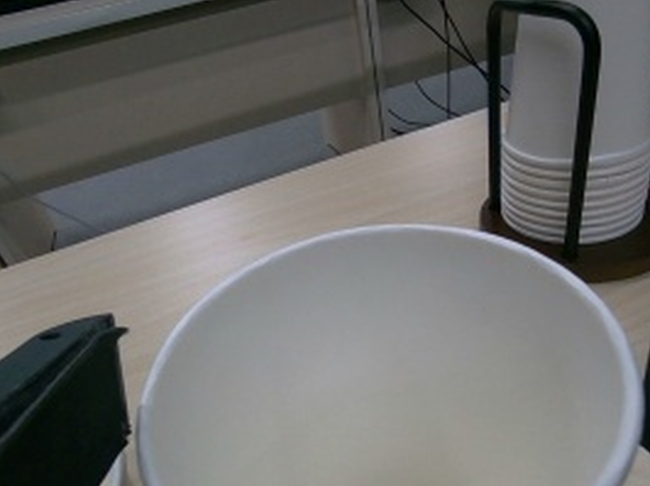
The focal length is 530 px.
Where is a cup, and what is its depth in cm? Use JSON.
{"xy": [389, 401], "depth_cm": 14.3}
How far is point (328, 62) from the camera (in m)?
1.558
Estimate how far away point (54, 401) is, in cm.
6.8
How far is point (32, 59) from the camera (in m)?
1.301
